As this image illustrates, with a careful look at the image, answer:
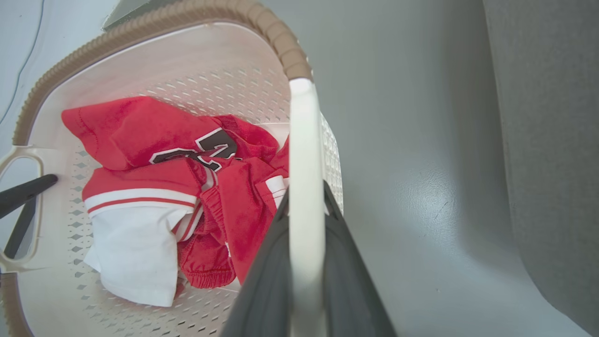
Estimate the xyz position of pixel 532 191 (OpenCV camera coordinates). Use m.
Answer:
(0.180, 0.019, 0.170)

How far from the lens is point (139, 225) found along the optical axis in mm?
203

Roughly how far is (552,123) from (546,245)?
87 mm

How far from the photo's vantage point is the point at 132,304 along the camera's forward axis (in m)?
0.214

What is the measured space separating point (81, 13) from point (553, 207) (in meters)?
1.062

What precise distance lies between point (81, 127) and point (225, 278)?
0.193 m

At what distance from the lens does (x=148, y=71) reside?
0.172 meters

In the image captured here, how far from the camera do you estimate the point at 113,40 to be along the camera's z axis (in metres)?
0.145

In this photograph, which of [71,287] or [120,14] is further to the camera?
[120,14]

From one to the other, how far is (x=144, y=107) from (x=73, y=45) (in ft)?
2.565

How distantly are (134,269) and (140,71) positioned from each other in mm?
176

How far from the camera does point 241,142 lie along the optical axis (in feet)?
0.739

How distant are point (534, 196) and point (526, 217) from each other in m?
0.020

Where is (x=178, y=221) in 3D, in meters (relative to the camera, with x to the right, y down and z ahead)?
(-0.113, 0.051, 0.212)

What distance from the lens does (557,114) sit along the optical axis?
0.477 feet

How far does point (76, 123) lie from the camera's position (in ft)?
0.645

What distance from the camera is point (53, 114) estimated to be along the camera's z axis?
19.3 centimetres

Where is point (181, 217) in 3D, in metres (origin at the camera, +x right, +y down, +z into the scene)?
(-0.109, 0.047, 0.208)

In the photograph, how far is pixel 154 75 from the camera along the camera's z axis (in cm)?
17.6

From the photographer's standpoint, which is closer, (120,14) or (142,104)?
(142,104)
